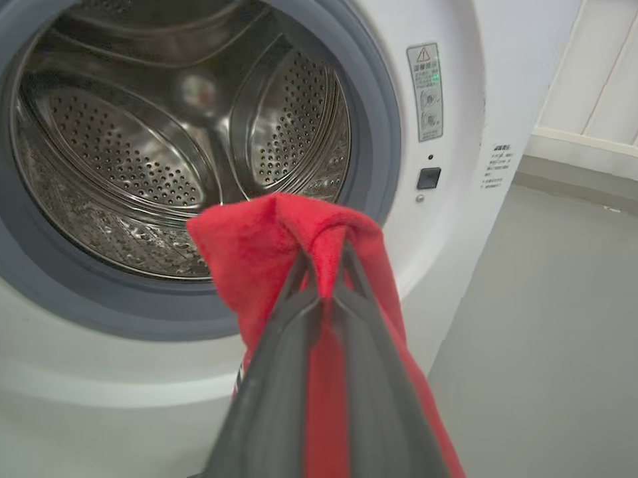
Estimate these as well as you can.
Next: the spot at pixel (545, 175) or the spot at pixel (503, 326), which is closer to the camera?
The spot at pixel (503, 326).

Could you check which is nearer to the camera, the spot at pixel (613, 313) or the spot at pixel (450, 34)?
The spot at pixel (450, 34).

Find which of the spot at pixel (434, 131) and the spot at pixel (47, 427) lies farther from the camera.
The spot at pixel (47, 427).

